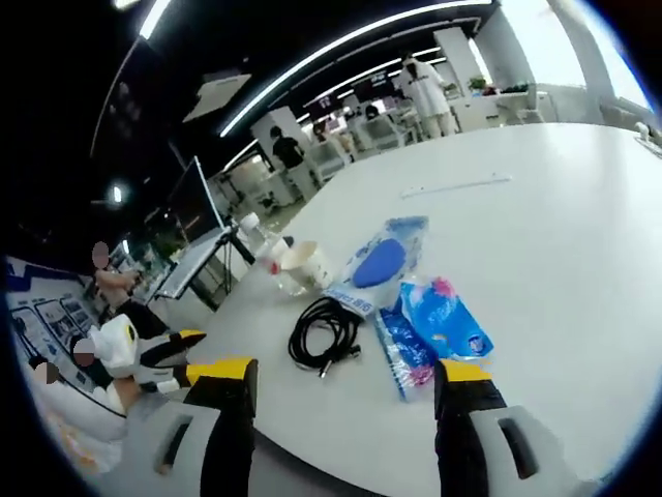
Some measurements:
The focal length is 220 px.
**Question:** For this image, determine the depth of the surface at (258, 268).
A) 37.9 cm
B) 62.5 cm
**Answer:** B) 62.5 cm

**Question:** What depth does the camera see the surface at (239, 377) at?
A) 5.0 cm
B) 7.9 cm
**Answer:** B) 7.9 cm

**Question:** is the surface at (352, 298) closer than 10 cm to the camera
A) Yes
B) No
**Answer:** B) No

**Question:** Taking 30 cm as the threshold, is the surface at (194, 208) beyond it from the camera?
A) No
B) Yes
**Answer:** B) Yes

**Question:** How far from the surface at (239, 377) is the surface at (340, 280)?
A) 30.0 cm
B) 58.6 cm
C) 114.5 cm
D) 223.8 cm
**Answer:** A) 30.0 cm

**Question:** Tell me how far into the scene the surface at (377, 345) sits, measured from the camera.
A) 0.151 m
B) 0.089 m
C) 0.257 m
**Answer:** C) 0.257 m

